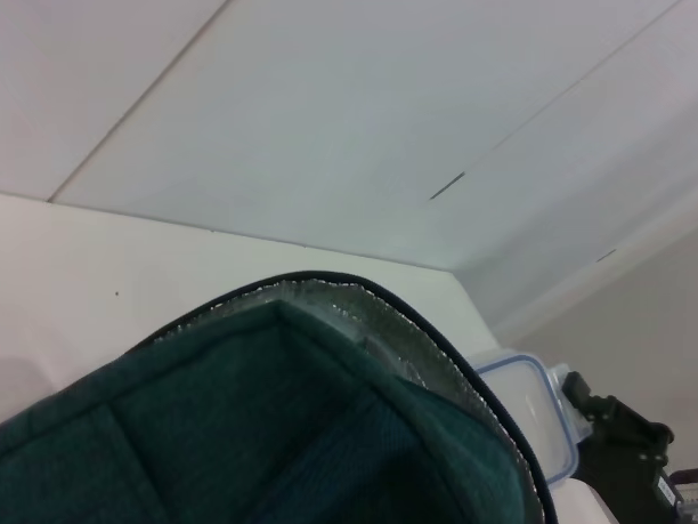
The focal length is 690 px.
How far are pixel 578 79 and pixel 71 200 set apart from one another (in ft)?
1.389

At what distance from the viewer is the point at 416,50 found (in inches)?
18.42

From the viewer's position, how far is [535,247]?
1007 millimetres

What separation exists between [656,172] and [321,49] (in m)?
0.670

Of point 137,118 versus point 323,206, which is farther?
point 323,206

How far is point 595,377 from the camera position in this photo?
1.453 meters

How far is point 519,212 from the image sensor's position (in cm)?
85.0

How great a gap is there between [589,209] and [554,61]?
0.436m

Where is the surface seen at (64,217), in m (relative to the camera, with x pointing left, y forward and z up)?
(0.177, 0.434, 0.028)

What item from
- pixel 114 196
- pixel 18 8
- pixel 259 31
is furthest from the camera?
pixel 114 196

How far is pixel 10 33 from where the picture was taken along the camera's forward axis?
32.2cm

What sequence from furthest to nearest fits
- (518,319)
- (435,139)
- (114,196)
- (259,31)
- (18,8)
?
(518,319), (435,139), (114,196), (259,31), (18,8)

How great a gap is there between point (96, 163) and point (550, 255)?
798 mm

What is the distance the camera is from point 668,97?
0.730m

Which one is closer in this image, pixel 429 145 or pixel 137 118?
pixel 137 118

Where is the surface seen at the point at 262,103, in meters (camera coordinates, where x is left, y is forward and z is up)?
(0.055, 0.445, 0.102)

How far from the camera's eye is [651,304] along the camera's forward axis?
1.402 metres

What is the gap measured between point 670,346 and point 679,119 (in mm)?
724

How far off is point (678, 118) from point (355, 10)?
530 millimetres

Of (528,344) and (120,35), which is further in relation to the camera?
(528,344)

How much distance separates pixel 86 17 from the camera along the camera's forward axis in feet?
1.094

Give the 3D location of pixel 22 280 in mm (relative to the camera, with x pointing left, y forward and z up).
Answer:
(177, 376, -10)

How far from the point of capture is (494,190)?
29.38 inches
